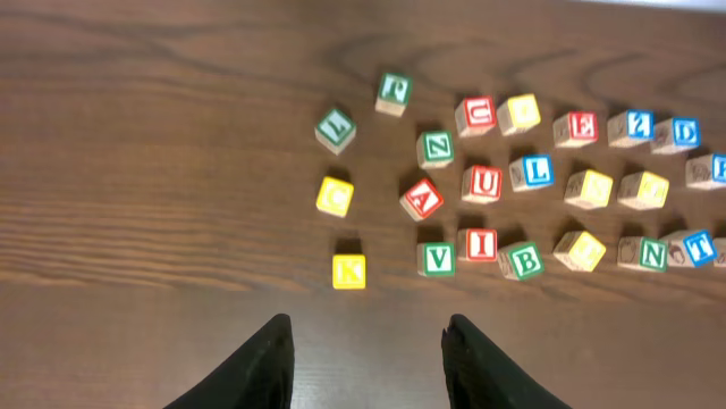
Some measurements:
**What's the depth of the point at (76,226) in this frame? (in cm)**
35.8

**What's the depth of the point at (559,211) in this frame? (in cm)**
39.9

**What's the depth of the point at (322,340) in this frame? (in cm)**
36.3

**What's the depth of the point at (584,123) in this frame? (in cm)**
38.2

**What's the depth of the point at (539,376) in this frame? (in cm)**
37.5

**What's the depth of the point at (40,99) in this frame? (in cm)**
37.2

